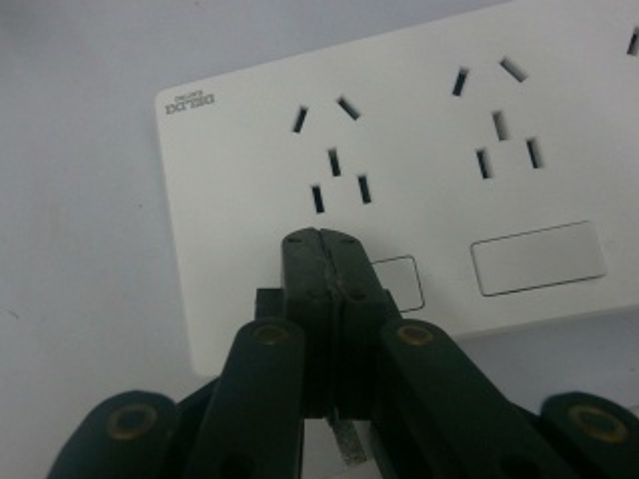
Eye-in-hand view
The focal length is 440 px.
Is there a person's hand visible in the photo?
No, there is no hand in view.
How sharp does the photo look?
Slightly soft and grainy
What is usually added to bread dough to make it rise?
Yeast
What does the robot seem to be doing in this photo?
It seems to be reaching toward a panel of electrical sockets, though the exact goal isn't clear.
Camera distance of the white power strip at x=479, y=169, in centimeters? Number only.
11.7
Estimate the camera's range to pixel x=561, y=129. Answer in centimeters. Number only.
11.7
